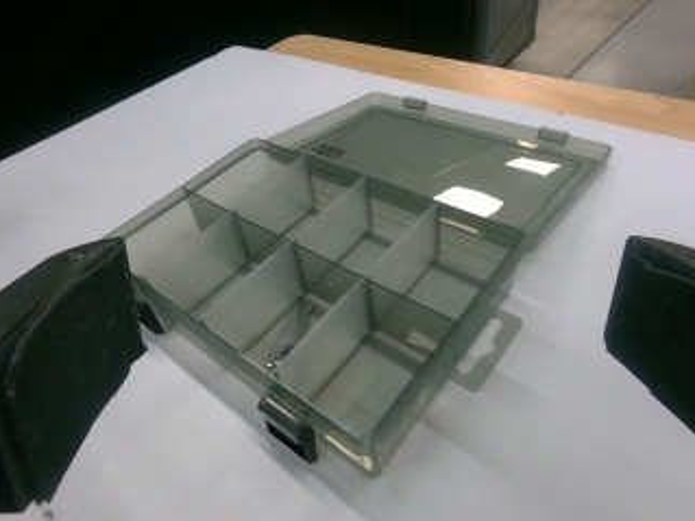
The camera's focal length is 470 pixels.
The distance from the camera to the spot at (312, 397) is 22.4 centimetres.
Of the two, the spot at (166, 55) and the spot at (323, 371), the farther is the spot at (166, 55).
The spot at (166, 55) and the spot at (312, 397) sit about 66.2 centimetres from each other.
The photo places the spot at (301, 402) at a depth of 17.9 centimetres.
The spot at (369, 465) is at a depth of 18.8 centimetres.
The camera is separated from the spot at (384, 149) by 35.7 centimetres.
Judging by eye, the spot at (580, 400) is 21.1 centimetres from the camera.
